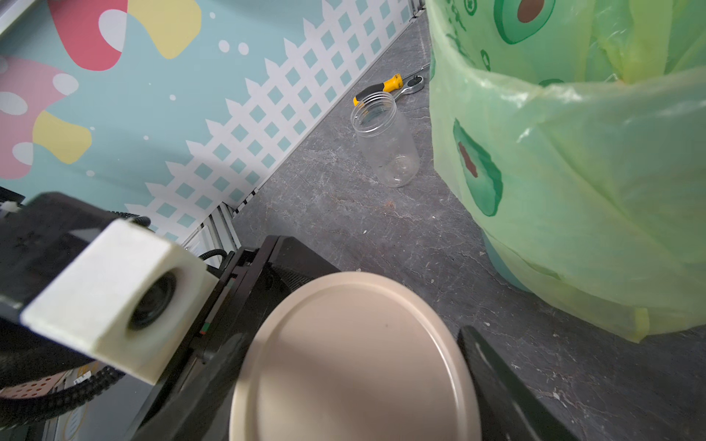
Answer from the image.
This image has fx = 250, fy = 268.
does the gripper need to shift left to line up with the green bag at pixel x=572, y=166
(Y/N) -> N.
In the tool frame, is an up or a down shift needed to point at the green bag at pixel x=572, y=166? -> up
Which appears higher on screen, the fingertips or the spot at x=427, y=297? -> The spot at x=427, y=297.
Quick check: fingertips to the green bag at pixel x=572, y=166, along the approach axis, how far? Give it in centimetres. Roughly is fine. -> 2
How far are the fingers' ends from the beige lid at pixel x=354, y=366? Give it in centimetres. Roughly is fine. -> 2
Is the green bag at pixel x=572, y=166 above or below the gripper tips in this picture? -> Above.
